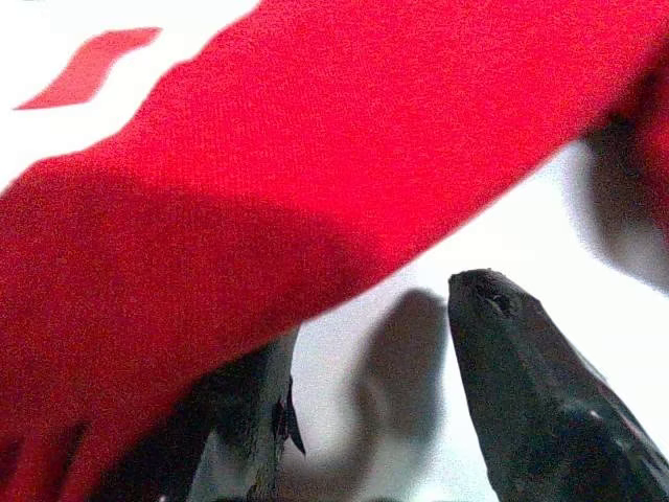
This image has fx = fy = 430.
Please verify whether the lens is less than 0.2 m from pixel (590,180). (Y/N)
Y.
Please verify whether the lens is less than 0.1 m from pixel (124,293). (Y/N)
Y.
Please verify whether the lens is less than 0.1 m from pixel (379,101). (Y/N)
Y.
